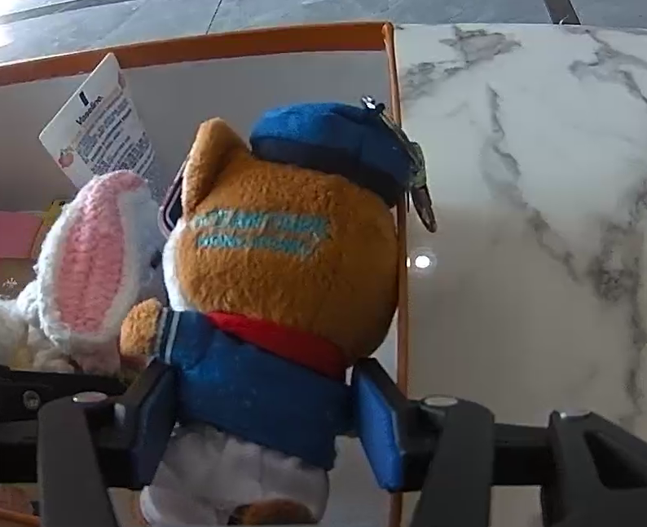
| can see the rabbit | YES |
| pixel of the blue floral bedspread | not in frame |
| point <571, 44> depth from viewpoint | 41.3 centimeters |
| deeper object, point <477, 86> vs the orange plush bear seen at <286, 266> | point <477, 86> |
